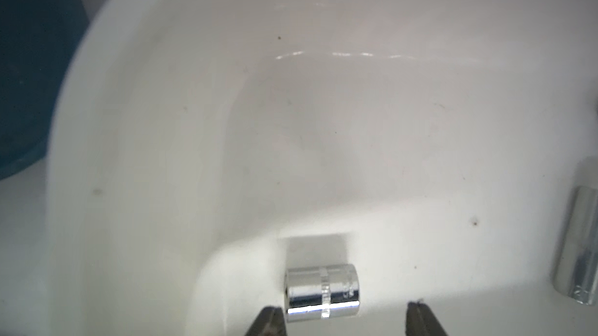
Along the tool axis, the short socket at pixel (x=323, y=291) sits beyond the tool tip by 0.020 meters.
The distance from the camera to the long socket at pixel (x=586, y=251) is 0.145 meters.
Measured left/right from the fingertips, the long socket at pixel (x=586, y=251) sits 0.112 meters right.
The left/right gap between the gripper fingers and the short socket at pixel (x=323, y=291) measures 0.003 meters left.
